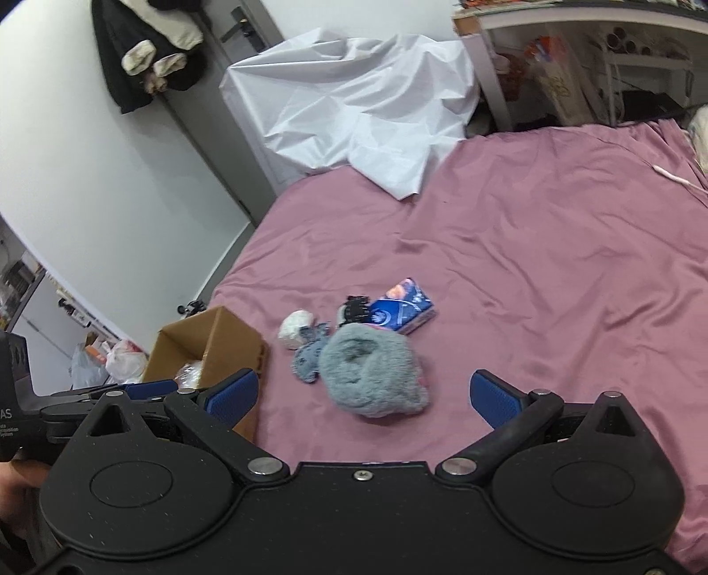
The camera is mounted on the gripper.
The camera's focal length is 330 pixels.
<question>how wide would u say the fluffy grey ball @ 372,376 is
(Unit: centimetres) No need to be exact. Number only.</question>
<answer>9</answer>
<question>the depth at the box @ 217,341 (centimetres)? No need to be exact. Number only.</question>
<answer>35</answer>
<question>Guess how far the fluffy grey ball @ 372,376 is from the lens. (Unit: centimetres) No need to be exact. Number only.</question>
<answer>26</answer>
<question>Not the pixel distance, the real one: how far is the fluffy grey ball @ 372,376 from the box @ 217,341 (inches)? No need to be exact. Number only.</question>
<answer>8</answer>
